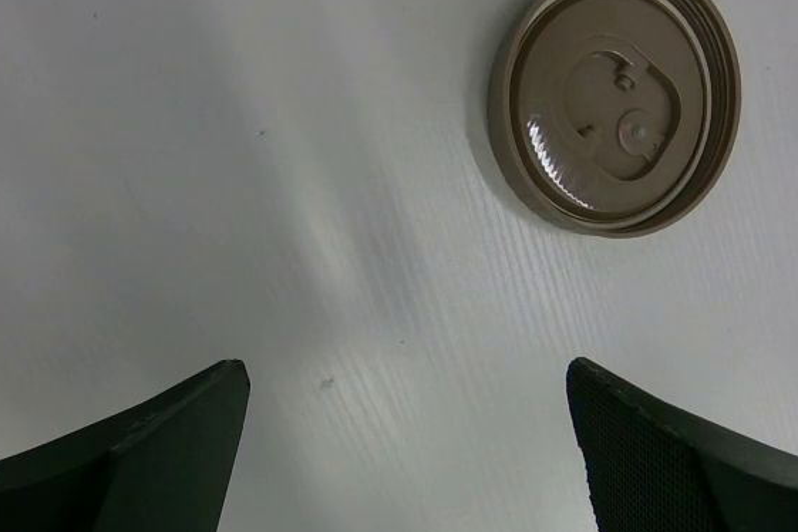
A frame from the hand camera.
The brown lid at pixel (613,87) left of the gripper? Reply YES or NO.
NO.

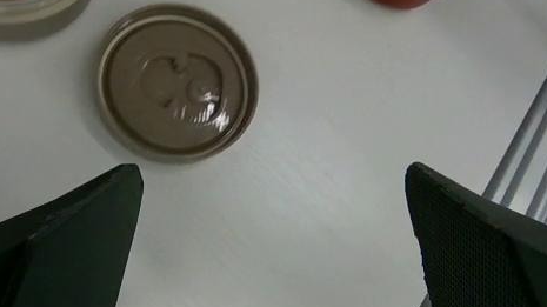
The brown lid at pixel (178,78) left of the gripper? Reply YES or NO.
YES.

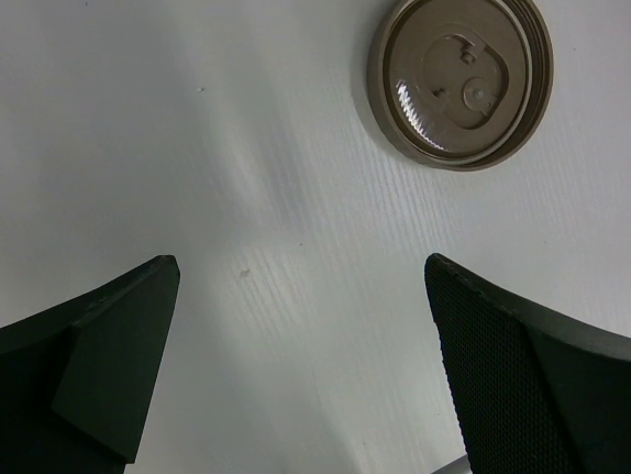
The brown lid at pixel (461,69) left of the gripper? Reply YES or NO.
NO.

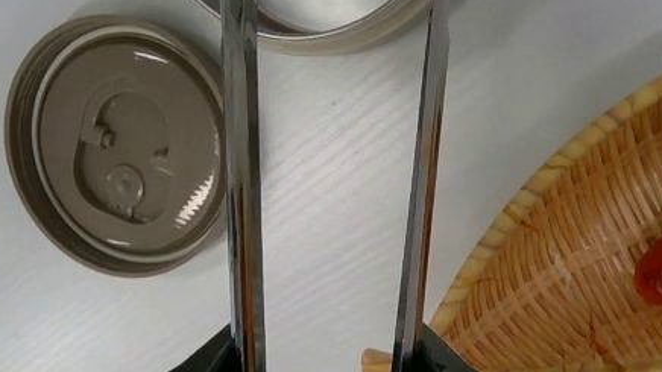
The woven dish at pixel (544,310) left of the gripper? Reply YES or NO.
NO.

